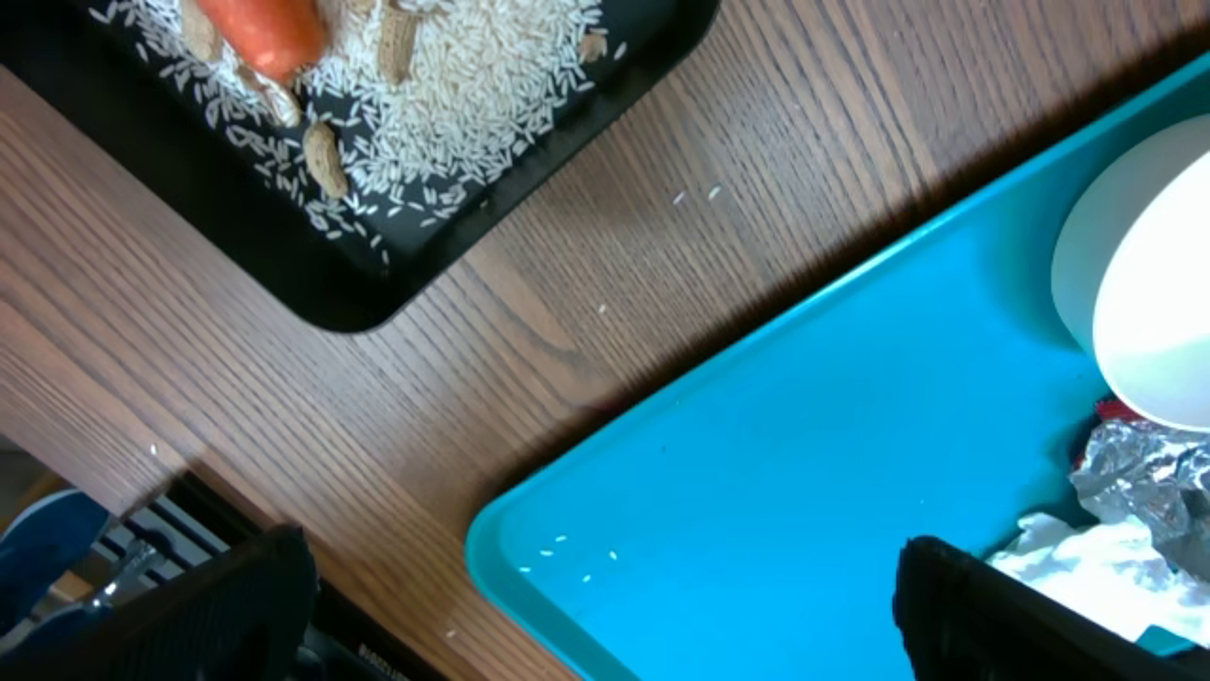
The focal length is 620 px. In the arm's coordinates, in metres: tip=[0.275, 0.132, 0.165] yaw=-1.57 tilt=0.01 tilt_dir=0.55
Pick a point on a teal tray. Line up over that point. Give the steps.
Teal tray: at (880, 424)
Where the gripper would land: (608, 240)
Error right in the picture ~ 0.127 m
Error up in the picture ~ -0.085 m
Picture right, in the arm's axes = (cos(yaw), sin(yaw)) = (cos(-1.57), sin(-1.57)) = (0.001, -1.000)
Picture up, in the arm's axes = (-sin(yaw), cos(yaw)) = (1.000, 0.001)
Move = error right * picture right + error up * picture up = 0.127 * (0.001, -1.000) + (-0.085) * (1.000, 0.001) = (-0.085, -0.127) m
New position = tip + move = (0.275, 0.132) + (-0.085, -0.127) = (0.190, 0.005) m
Distance to move = sqrt((-0.085)**2 + (-0.127)**2) = 0.153 m
Lined up already (within 0.02 m)? 0.153 >= 0.02, so no
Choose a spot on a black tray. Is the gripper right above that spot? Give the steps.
Black tray: at (329, 277)
Where the gripper would land: (608, 240)
Error right in the picture ~ -0.113 m
Error up in the picture ~ -0.012 m
Picture right, in the arm's axes = (cos(yaw), sin(yaw)) = (cos(-1.57), sin(-1.57)) = (0.001, -1.000)
Picture up, in the arm's axes = (-sin(yaw), cos(yaw)) = (1.000, 0.001)
Move = error right * picture right + error up * picture up = -0.113 * (0.001, -1.000) + (-0.012) * (1.000, 0.001) = (-0.012, 0.113) m
New position = tip + move = (0.275, 0.132) + (-0.012, 0.113) = (0.263, 0.245) m
Distance to move = sqrt((-0.012)**2 + 0.113**2) = 0.114 m
Lined up (within 0.02 m)? 0.114 >= 0.02, so no
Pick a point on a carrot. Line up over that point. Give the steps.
Carrot: at (271, 29)
Where the gripper would land: (608, 240)
Error right in the picture ~ -0.104 m
Error up in the picture ~ 0.077 m
Picture right, in the arm's axes = (cos(yaw), sin(yaw)) = (cos(-1.57), sin(-1.57)) = (0.001, -1.000)
Picture up, in the arm's axes = (-sin(yaw), cos(yaw)) = (1.000, 0.001)
Move = error right * picture right + error up * picture up = -0.104 * (0.001, -1.000) + 0.077 * (1.000, 0.001) = (0.077, 0.104) m
New position = tip + move = (0.275, 0.132) + (0.077, 0.104) = (0.352, 0.236) m
Distance to move = sqrt(0.077**2 + 0.104**2) = 0.129 m
Lined up already (within 0.02 m)? 0.129 >= 0.02, so no
